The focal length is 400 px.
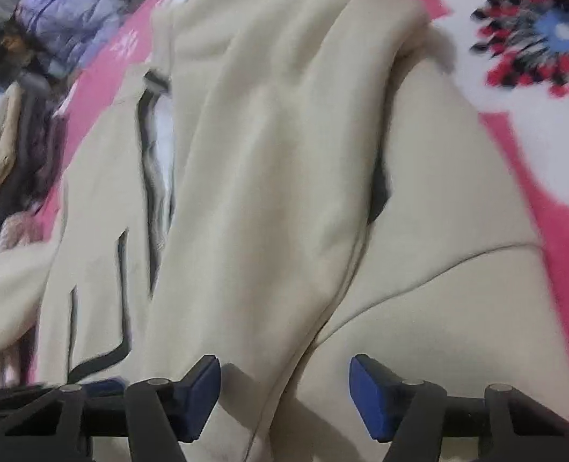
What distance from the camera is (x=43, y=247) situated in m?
0.475

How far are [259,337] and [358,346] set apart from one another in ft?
0.140

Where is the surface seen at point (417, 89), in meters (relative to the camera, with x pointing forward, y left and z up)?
(0.176, -0.063, 0.069)

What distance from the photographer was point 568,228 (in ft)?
0.452

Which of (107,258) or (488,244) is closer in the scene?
(488,244)

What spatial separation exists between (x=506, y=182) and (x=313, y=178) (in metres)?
0.088

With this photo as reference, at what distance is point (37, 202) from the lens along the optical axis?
0.673m

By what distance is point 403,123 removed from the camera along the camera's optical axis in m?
0.176

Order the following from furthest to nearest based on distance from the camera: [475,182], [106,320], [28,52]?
[28,52], [106,320], [475,182]

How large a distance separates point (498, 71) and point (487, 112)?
30 mm

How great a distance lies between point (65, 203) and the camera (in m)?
0.481

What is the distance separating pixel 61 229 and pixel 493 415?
1.703 feet

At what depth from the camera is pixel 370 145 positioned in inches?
6.85

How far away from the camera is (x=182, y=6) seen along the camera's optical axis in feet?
1.282

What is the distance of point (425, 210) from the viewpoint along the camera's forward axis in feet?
0.506

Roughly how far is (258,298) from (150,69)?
1.311ft

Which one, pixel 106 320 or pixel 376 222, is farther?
pixel 106 320

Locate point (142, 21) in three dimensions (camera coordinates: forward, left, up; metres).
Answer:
(0.691, 0.282, 0.427)

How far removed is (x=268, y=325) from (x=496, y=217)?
0.103 m

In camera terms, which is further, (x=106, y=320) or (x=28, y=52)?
(x=28, y=52)

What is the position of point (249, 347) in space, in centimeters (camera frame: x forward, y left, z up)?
(16.4, 1.5, -4.9)

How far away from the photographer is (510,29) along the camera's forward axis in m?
0.190

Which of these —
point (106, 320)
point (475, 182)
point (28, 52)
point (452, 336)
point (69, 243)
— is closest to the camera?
point (452, 336)
